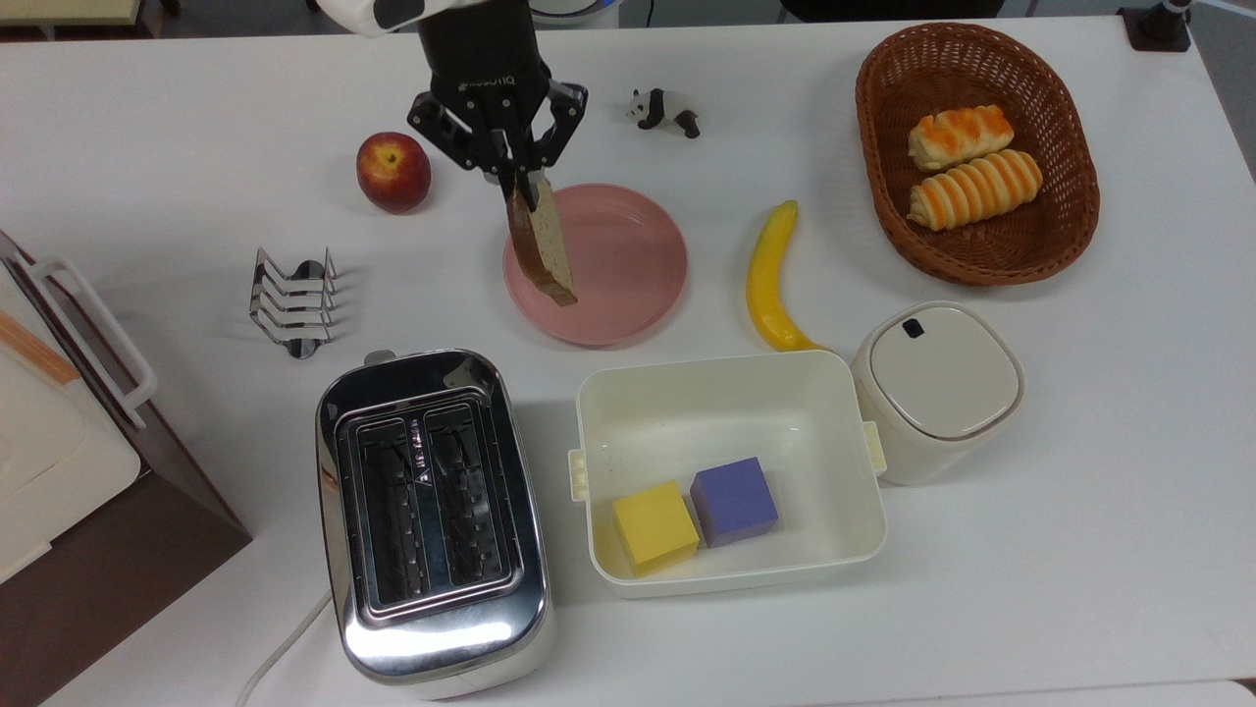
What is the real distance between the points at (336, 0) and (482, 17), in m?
0.086
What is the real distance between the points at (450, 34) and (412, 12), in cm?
3.9
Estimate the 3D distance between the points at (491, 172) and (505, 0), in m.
0.140
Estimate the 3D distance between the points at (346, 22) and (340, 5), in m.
0.009
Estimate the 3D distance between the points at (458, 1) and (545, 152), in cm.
13.8
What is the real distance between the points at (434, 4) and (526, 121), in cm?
12.1
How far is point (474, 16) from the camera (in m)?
0.538
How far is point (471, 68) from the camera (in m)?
0.559
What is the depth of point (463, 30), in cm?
54.1
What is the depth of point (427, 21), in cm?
54.3
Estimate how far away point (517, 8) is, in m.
0.550
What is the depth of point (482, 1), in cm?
53.8
